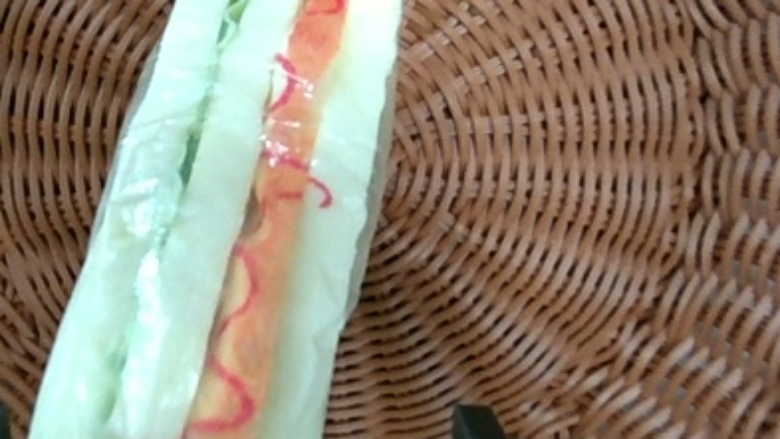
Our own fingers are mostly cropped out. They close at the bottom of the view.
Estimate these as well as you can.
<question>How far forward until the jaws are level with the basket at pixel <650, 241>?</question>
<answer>2.7 inches</answer>
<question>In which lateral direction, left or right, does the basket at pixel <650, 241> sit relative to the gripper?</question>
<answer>right</answer>
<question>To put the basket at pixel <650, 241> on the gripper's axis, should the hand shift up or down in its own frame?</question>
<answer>up</answer>
